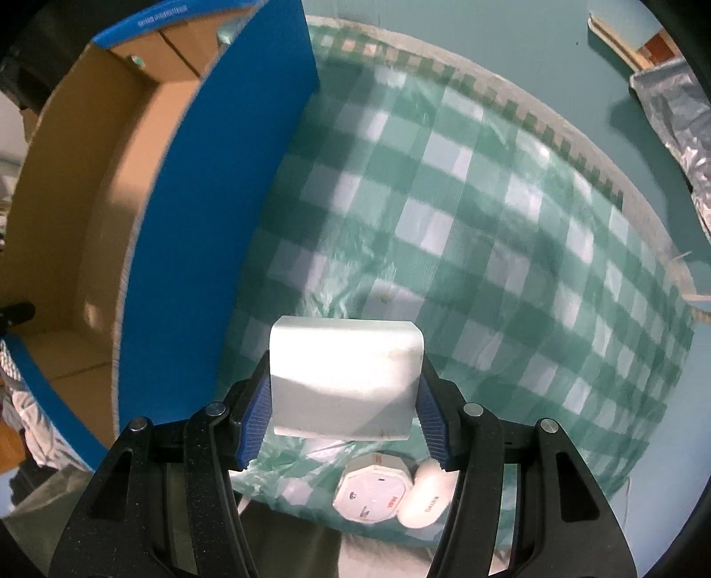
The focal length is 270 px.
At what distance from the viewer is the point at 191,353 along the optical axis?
14.4 cm

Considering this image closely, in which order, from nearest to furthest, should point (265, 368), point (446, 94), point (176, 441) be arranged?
point (176, 441) < point (265, 368) < point (446, 94)

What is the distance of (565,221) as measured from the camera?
16.9 cm

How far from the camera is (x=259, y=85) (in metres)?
0.110

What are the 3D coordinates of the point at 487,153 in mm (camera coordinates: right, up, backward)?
(111, 104, -173)

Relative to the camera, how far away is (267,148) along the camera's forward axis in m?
0.155

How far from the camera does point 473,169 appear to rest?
17.5cm

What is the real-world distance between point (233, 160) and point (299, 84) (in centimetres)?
8.5

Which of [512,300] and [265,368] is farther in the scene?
[512,300]

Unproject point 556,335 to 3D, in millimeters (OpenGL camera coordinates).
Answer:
(172, -38, -172)

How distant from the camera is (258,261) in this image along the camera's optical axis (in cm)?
18.6

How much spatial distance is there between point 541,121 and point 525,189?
0.274ft

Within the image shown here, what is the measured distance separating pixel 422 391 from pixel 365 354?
27 mm

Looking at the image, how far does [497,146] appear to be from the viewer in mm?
172

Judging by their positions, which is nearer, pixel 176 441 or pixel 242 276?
pixel 176 441

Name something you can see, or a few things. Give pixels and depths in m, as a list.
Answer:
- white rectangular block (343, 381): 0.105 m
- white oval case (425, 500): 0.155 m
- green-and-white checked tablecloth (489, 199): 0.175 m

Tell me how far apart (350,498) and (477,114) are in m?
0.319

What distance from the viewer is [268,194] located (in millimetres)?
185
